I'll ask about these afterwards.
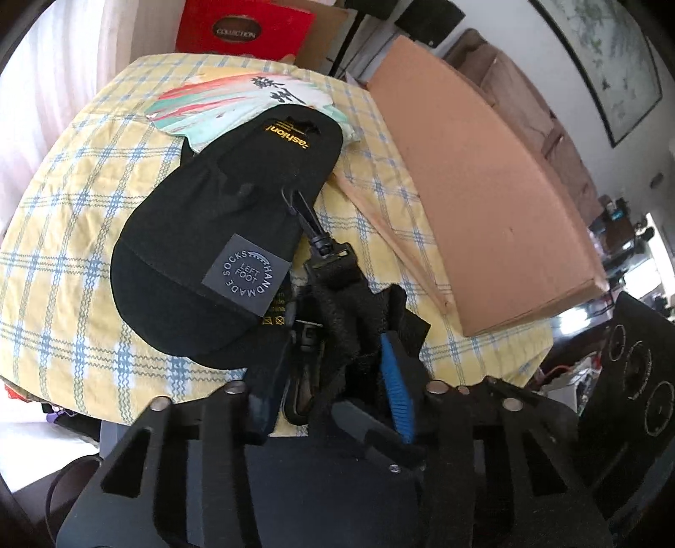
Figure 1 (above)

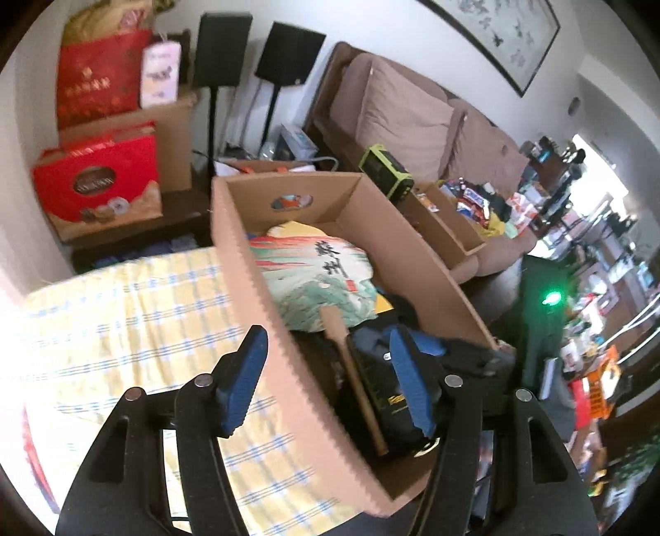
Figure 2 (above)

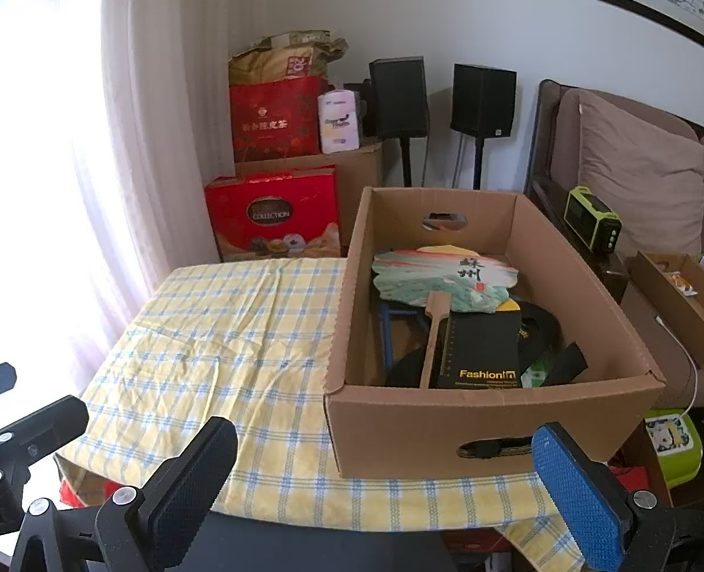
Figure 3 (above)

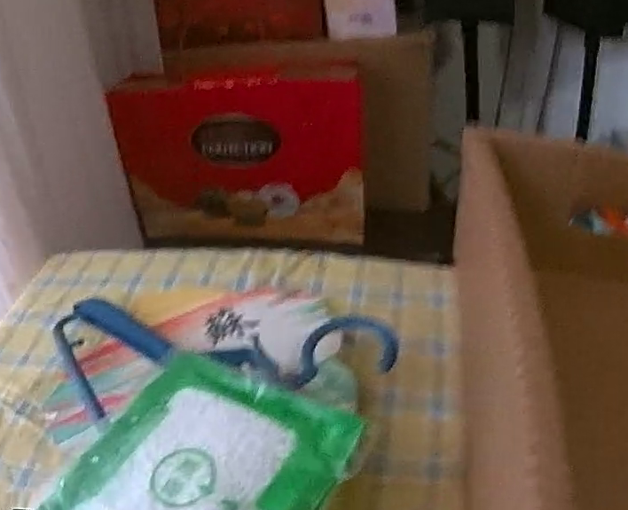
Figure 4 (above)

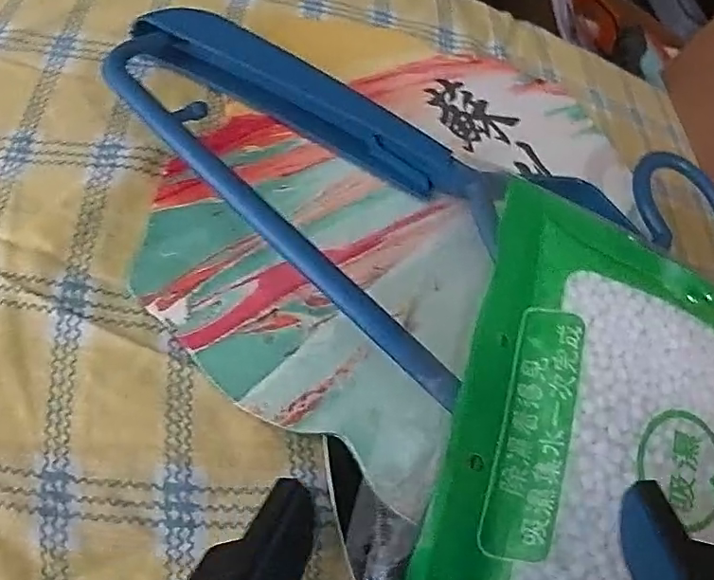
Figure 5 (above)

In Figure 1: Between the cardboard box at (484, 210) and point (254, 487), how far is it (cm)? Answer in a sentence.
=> They're about 23.1 cm apart.
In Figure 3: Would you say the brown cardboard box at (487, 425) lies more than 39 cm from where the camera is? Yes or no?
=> No.
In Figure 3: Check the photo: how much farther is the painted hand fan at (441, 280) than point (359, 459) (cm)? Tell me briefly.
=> Around 19.3 cm, I think.
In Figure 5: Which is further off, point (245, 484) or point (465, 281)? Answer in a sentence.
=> It's point (465, 281).
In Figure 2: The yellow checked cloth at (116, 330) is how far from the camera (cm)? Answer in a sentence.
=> I'd estimate 22.3 cm.
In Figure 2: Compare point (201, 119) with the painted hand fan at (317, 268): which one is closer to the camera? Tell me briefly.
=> the painted hand fan at (317, 268)
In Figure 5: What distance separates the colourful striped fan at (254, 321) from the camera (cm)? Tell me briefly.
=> Around 14.4 cm.
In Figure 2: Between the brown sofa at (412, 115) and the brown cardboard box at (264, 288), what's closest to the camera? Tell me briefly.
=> the brown cardboard box
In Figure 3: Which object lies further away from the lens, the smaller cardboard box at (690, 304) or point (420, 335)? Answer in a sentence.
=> The smaller cardboard box at (690, 304) is the farther one.
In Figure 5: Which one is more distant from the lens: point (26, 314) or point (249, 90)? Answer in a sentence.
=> Point (249, 90) is the farther one.
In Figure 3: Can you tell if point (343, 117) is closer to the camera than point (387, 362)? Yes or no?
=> No.
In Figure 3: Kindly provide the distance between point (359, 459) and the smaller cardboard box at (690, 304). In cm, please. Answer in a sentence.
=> I'd say 82.6 cm.
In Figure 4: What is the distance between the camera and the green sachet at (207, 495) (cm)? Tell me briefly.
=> 22.2 cm from the camera.
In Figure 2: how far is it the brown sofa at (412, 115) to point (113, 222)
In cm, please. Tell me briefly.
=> About 106.7 cm apart.
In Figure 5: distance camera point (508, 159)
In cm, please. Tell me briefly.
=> Around 20.3 cm.
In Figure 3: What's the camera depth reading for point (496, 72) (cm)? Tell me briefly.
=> Approximately 82.9 cm.
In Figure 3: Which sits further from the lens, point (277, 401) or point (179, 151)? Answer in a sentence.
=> My answer is point (179, 151).
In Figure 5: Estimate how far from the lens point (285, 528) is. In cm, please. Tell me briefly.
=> Roughly 9.6 cm from the viewpoint.
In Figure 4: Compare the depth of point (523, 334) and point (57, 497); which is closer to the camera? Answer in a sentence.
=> Point (523, 334) is the nearer one.
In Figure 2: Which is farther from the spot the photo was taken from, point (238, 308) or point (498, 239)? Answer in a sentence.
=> Point (498, 239) is further away.
